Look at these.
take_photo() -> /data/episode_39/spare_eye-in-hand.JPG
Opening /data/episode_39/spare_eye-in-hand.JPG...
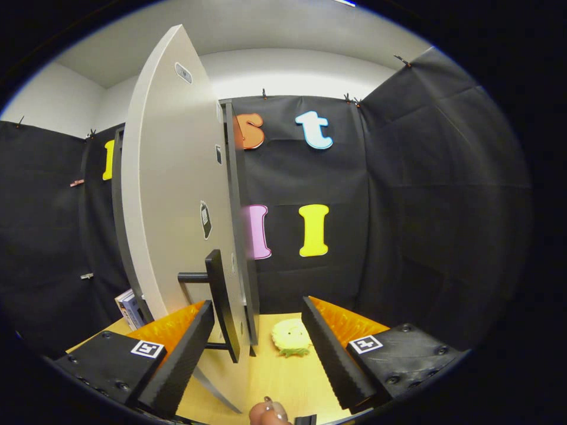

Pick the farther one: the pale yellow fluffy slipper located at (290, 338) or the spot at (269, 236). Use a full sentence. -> Of the pale yellow fluffy slipper located at (290, 338) and the spot at (269, 236), the one sitting further away is the spot at (269, 236).
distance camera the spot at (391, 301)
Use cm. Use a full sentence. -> From where the picture was taken, the spot at (391, 301) is about 80.7cm away.
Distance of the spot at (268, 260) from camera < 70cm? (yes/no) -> No.
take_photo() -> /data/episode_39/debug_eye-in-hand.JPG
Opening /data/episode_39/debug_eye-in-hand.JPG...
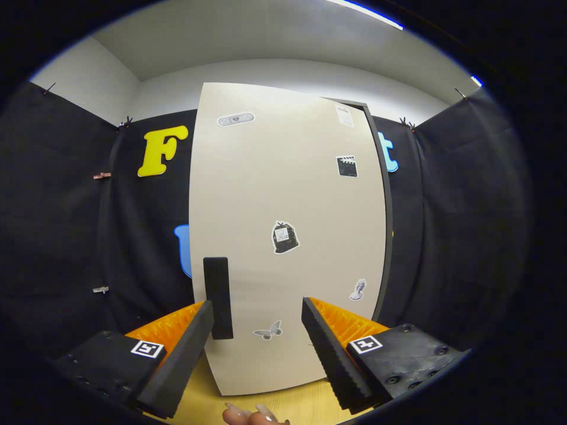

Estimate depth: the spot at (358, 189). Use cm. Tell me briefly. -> The spot at (358, 189) appears at a camera distance of 31.1cm.
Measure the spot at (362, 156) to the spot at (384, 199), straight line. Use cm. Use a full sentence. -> The spot at (362, 156) and the spot at (384, 199) sit about 10.0cm from each other.
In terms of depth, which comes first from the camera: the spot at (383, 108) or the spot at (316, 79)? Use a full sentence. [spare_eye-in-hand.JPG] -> In the depth comparison of the spot at (383, 108) and the spot at (316, 79), the closer one is the spot at (383, 108).
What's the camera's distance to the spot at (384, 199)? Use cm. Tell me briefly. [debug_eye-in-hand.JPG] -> The depth of the spot at (384, 199) is 33.0cm.
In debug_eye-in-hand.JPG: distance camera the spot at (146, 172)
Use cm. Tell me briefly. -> The camera depth at the spot at (146, 172) is 71.7cm.
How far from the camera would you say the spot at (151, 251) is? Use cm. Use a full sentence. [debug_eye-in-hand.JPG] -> The estimated depth of the spot at (151, 251) from the camera is 68.0cm.
